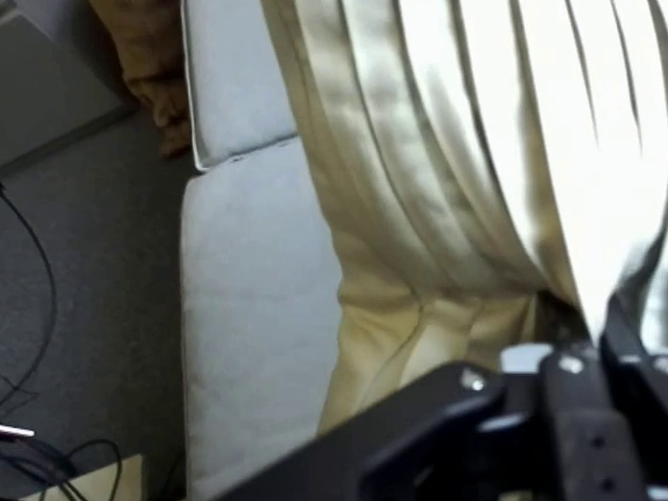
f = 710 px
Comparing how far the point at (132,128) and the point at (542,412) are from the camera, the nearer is the point at (542,412).
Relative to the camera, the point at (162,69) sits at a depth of 141 cm.
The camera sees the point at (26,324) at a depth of 149 cm.
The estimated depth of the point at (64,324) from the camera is 144 cm.
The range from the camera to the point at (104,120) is 160 cm.
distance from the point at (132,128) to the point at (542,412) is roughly 160 cm
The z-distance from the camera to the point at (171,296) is 135 cm.
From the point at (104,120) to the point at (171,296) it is 48 cm.
